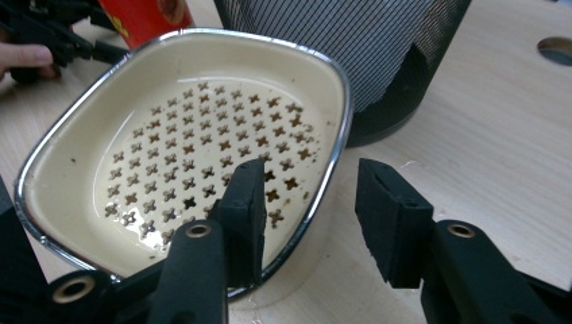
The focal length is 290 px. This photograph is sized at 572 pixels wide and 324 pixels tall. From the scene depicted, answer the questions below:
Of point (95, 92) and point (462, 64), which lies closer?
point (95, 92)

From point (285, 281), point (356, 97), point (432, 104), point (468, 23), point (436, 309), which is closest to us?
point (436, 309)

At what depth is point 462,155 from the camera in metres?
0.260

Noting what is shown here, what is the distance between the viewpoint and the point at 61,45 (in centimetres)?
32.6

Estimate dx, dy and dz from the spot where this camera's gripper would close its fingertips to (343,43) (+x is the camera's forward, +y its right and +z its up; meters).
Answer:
(0.078, 0.029, 0.083)

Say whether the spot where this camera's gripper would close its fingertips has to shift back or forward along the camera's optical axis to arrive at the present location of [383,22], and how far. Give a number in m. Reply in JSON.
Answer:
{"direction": "forward", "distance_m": 0.069}

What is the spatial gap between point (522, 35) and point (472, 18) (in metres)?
0.058

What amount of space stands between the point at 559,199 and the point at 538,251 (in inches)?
2.04

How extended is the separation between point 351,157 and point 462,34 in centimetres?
22.3

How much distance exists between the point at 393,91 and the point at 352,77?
6.2 cm

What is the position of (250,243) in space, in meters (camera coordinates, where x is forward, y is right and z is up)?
(0.075, -0.009, -0.021)

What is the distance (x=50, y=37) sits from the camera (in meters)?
0.321

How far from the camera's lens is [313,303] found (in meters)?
0.209

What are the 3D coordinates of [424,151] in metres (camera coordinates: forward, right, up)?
(0.266, 0.126, 0.009)

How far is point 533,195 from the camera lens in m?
0.235

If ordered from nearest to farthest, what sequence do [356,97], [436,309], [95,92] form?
[436,309] < [95,92] < [356,97]

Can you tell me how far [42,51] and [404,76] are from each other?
382 millimetres

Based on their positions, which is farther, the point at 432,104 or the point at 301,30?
the point at 432,104

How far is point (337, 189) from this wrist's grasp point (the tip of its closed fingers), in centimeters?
14.8

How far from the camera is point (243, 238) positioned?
7.4 centimetres

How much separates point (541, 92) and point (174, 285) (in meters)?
0.372

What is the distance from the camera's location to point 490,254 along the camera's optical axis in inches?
2.36

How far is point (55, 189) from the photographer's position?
15.9cm

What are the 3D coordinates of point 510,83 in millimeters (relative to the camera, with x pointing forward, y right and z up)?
(299, 231, 81)

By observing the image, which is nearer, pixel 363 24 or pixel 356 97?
pixel 363 24

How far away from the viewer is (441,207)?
237 mm

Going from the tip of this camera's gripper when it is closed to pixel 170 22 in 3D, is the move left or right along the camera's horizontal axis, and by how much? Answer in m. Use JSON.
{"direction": "left", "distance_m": 0.109}
